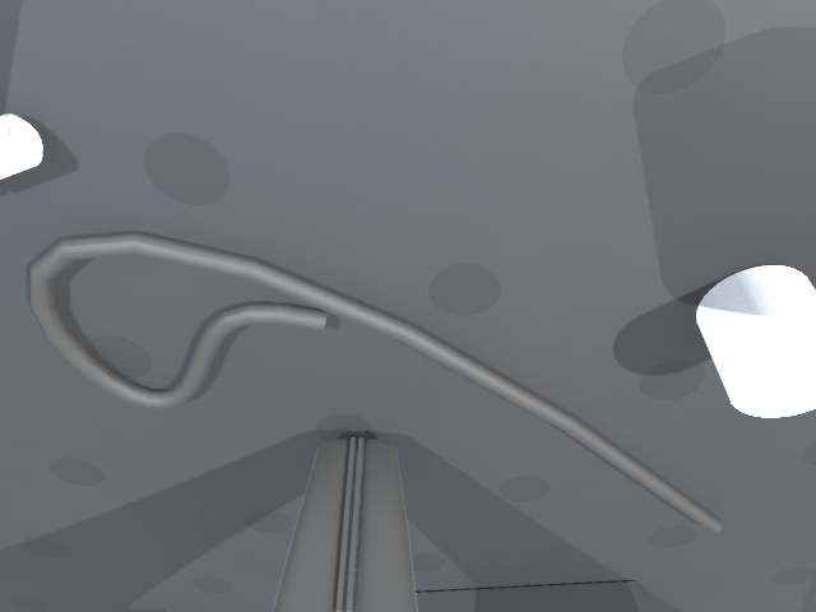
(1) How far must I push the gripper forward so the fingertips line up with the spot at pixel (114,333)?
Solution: 0.005 m
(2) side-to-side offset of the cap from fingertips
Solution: 0.064 m right
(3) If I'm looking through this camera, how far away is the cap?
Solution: 0.095 m
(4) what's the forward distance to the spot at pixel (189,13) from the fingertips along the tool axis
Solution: 0.007 m
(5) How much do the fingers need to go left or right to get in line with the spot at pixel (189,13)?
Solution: 0.016 m left
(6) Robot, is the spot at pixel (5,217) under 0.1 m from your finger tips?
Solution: yes
